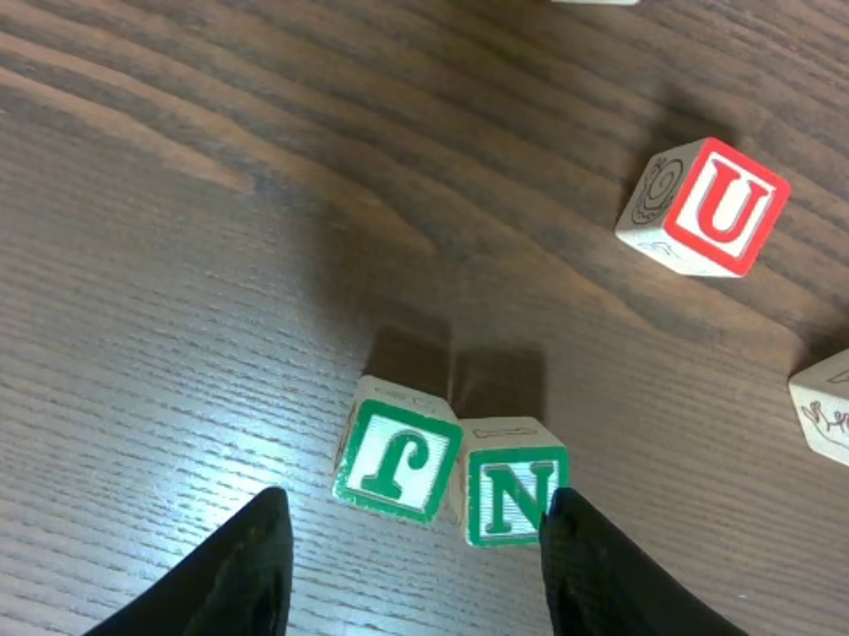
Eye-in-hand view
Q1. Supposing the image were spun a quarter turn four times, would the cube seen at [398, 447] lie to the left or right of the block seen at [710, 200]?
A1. left

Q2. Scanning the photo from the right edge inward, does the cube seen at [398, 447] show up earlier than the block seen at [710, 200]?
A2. no

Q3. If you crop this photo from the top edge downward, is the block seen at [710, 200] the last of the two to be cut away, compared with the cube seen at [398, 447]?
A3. no

